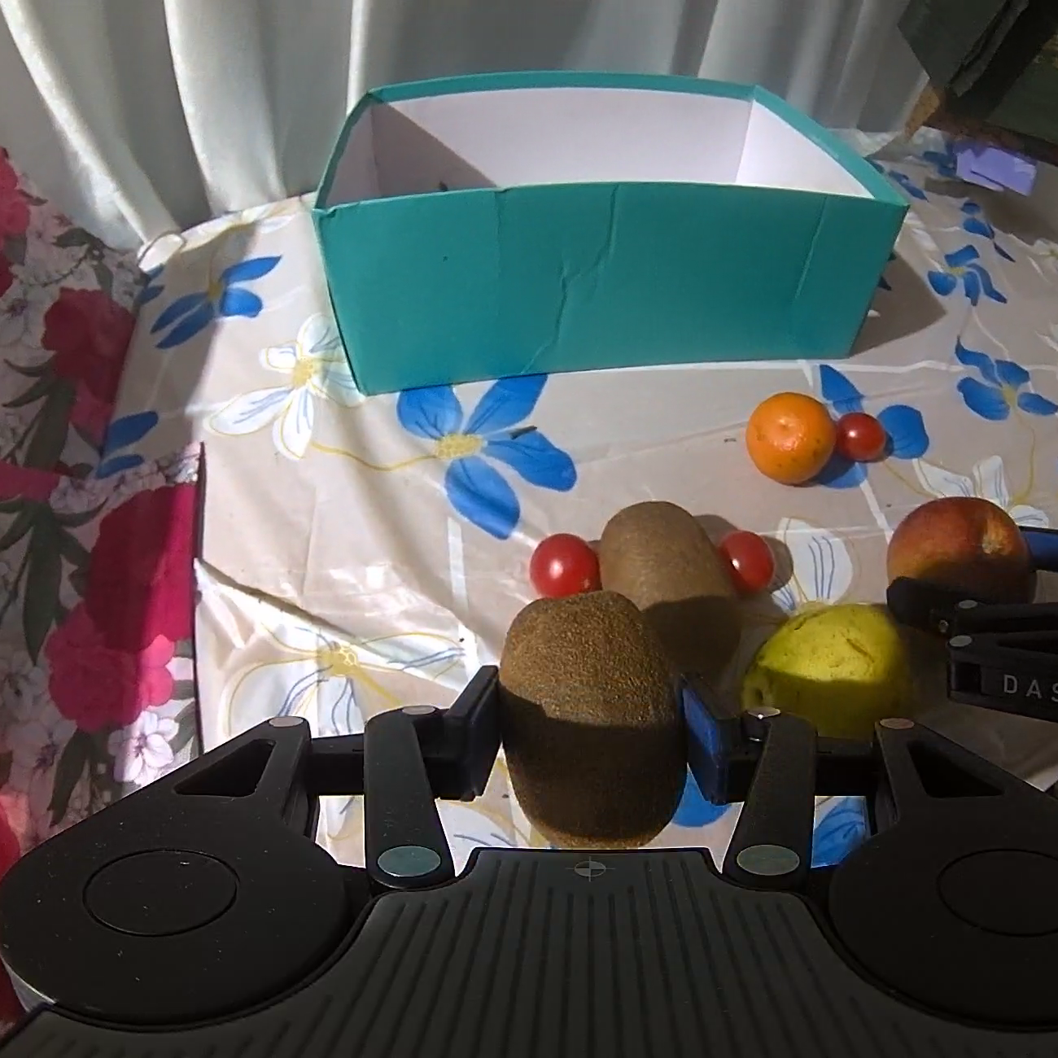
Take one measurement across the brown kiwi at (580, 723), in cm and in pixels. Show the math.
Actual size: about 3.7 cm
Opposite edges: (503, 735), (678, 709)
Size in pixels = sqrt((678 - 503)^2 + (735 - 709)^2) = 177 px
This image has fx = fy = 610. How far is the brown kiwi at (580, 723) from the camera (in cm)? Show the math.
Depth = focal length * actual size / size in pixels = 610 * 3.7 / 177 = 12.8 cm
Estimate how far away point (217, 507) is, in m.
0.255
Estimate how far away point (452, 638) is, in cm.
22.7
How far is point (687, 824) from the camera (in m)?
0.196
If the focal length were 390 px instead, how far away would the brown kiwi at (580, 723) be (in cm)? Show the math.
Depth = focal length * actual size / size in pixels = 390 * 3.7 / 177 = 8.2 cm
